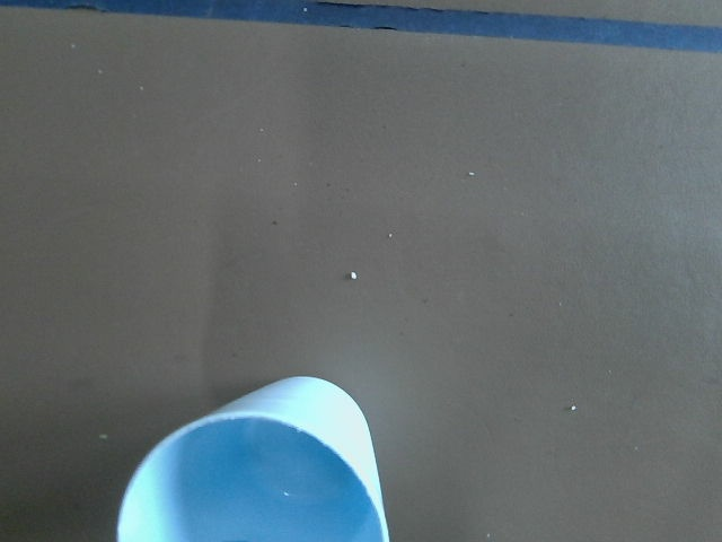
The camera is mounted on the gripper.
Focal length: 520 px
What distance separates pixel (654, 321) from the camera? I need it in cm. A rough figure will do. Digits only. 22
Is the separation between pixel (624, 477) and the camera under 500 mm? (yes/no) Yes.
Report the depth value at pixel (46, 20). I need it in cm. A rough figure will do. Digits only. 23
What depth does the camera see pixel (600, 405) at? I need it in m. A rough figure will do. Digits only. 0.22
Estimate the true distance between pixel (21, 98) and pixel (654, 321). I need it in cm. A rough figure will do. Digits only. 29
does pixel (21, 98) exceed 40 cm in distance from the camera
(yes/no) No.
